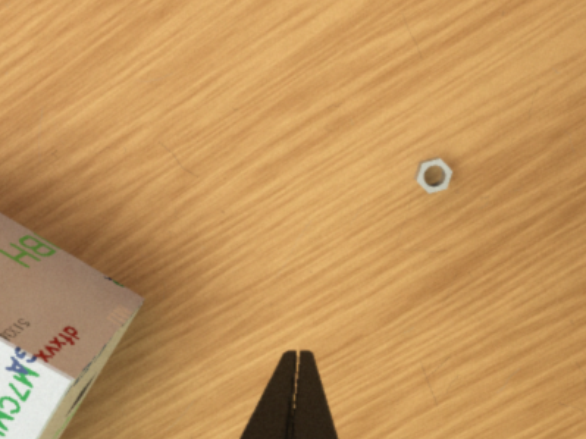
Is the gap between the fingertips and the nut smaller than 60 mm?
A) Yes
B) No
B)
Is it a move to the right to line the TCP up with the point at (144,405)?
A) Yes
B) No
B)
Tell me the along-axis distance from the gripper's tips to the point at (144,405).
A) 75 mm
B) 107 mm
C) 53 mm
A)
